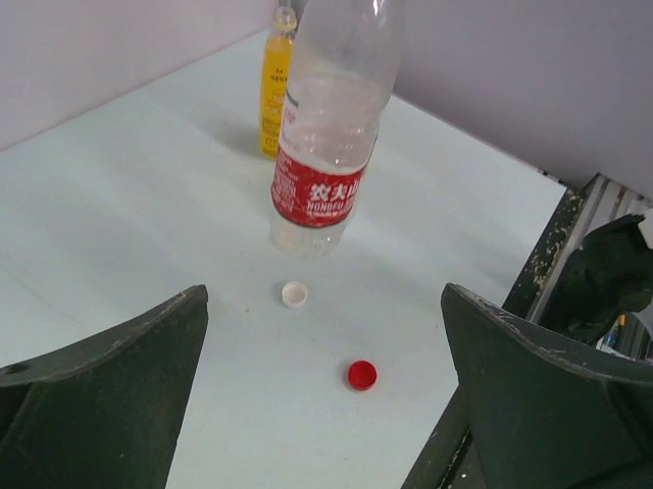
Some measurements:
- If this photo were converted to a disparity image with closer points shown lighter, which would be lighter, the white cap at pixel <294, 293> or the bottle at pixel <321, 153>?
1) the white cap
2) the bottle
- 2
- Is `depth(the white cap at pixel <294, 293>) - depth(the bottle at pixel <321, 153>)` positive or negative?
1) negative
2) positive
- 2
